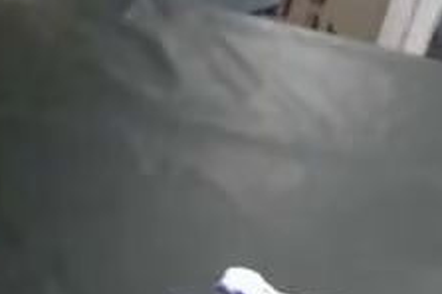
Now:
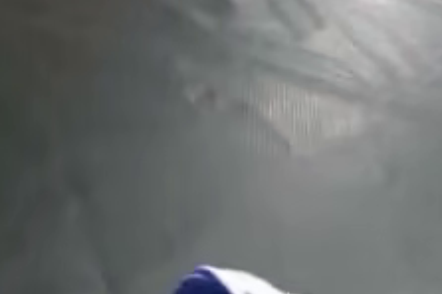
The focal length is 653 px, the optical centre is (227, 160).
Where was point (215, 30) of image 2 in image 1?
[163, 101]
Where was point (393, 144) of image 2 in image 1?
[331, 192]
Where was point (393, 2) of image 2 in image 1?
[324, 53]
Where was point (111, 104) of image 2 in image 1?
[77, 185]
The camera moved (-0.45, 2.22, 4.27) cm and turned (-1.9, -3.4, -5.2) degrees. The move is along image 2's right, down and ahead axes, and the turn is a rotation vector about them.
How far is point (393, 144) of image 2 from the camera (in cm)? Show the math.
In image 1: (331, 192)
Lens distortion: small
Without the rotation = (331, 192) rotated by (1.9, 3.4, 5.2) degrees = (369, 182)
Shift in y = 182 − 144 = 38 px
Pixels from centre = 182 − 160 = 22 px
Depth = (focal length × move down − pixels from centre × move ahead) ÷ shift = (653 × 2.22 − 22 × 4.27) ÷ 38 = (1449.66 − 93.94) ÷ 38 = 1355.72 ÷ 38 = 35.7 cm
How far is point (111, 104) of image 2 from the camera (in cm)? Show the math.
In image 1: (77, 185)
Lens distortion: small
Without the rotation = (77, 185) rotated by (1.9, 3.4, 5.2) degrees = (117, 151)
Shift in y = 151 − 104 = 47 px
Pixels from centre = 151 − 160 = -9 px
Depth = (focal length × move down − pixels from centre × move ahead) ÷ shift = (653 × 2.22 − (-9) × 4.27) ÷ 47 = (1449.66 − (-38.43)) ÷ 47 = 1488.09 ÷ 47 = 31.7 cm
